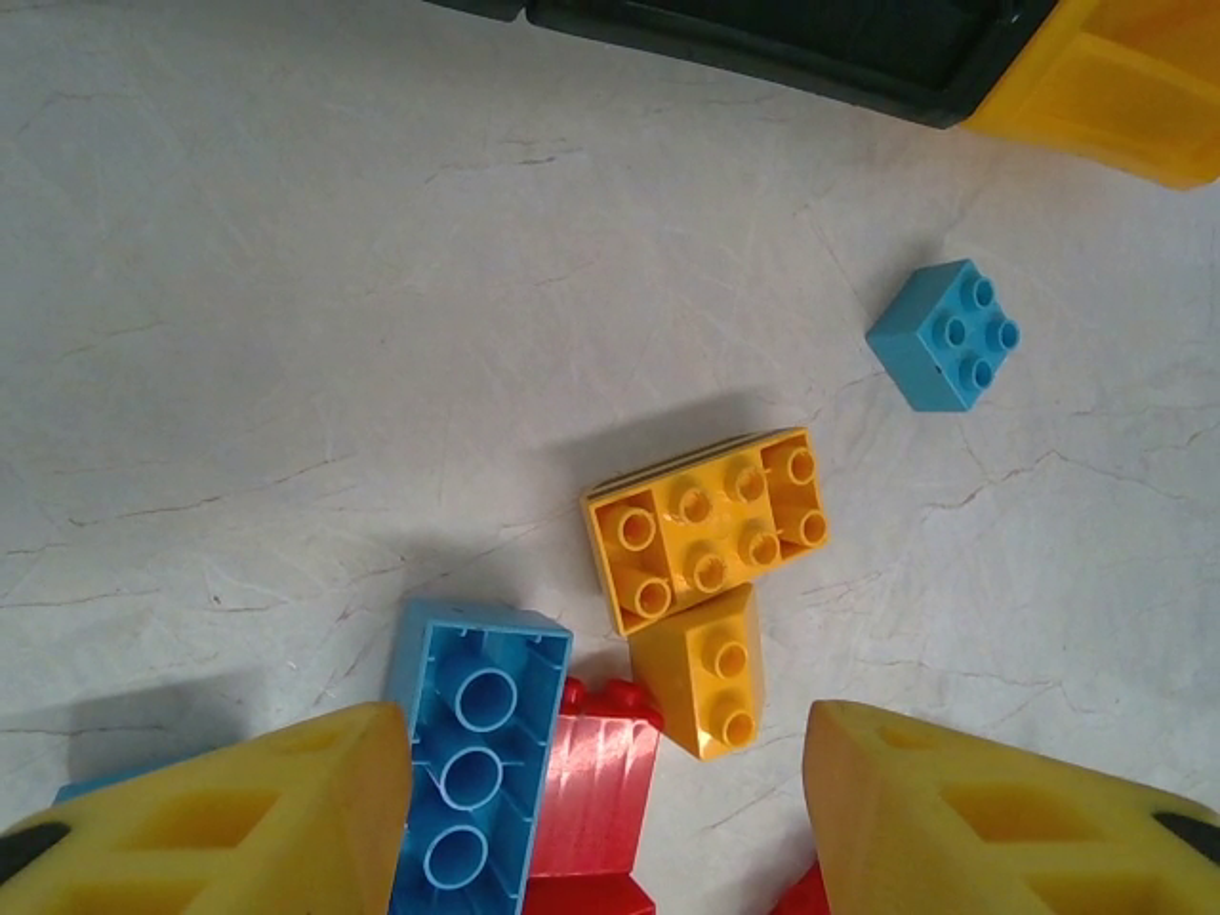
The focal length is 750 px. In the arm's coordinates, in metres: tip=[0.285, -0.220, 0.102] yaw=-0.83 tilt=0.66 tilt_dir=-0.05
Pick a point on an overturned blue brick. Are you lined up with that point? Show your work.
Overturned blue brick: at (467, 753)
Going straight down, the gripper lands at: (450, 635)
Error right in the image ≈ 0.004 m
Error up in the image ≈ -0.025 m
Image right, in the arm's axes = (cos(yaw), sin(yaw)) = (cos(-0.83), sin(-0.83)) = (0.675, -0.738)
Image up, in the arm's axes = (-sin(yaw), cos(yaw)) = (0.738, 0.675)
Move = error right × image right + error up × image up = 0.004 × (0.675, -0.738) + (-0.025) × (0.738, 0.675) = (-0.016, -0.020) m
Target = tip + move = (0.285, -0.220) + (-0.016, -0.020) = (0.269, -0.240) m
Distance to move = √((-0.016)² + (-0.020)²) = 0.026 m
Lined up (within 0.02 m)? 0.026 ≥ 0.02, so no
